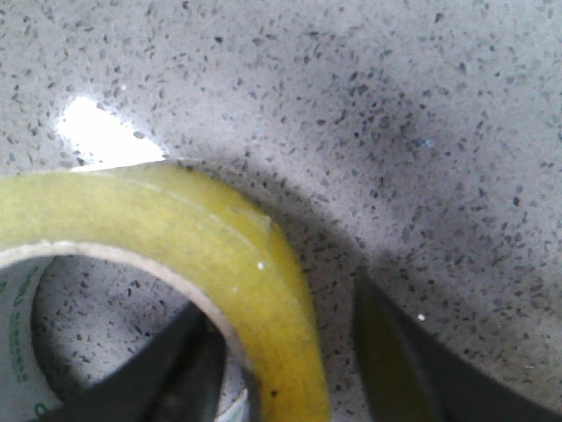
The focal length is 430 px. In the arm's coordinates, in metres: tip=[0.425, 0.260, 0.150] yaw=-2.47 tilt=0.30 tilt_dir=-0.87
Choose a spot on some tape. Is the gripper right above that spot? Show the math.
Tape: pixel (167, 220)
Spot straight below the gripper: (289, 319)
Offset right in the image ≈ -0.023 m
Offset up in the image ≈ 0.030 m
Image right, in the arm's axes = (cos(yaw), sin(yaw)) = (cos(-2.47), sin(-2.47)) = (-0.783, -0.622)
Image up, in the arm's axes = (-sin(yaw), cos(yaw)) = (0.622, -0.783)
Move = offset right × image right + offset up × image up = -0.023 × (-0.783, -0.622) + 0.030 × (0.622, -0.783) = (0.037, -0.009) m
New position = tip + move = (0.425, 0.260) + (0.037, -0.009) = (0.462, 0.251) m
Distance to move = √(0.037² + (-0.009)²) = 0.038 m
Lined up (within 0.02 m)? 0.038 ≥ 0.02, so no
